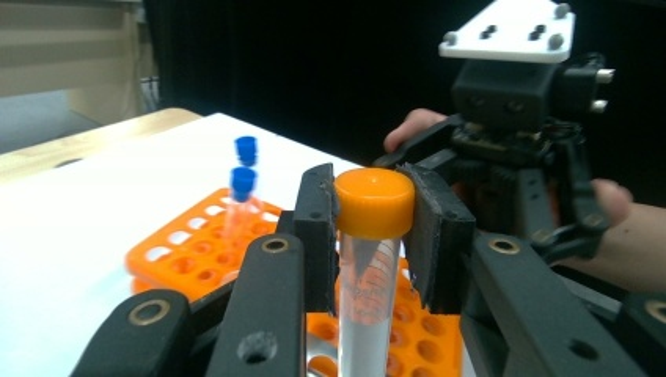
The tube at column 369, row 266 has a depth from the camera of 9.1 cm.
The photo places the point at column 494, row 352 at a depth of 6.6 cm.
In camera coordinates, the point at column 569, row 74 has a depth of 14.5 cm.
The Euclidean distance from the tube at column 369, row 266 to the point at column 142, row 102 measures 193.6 cm.
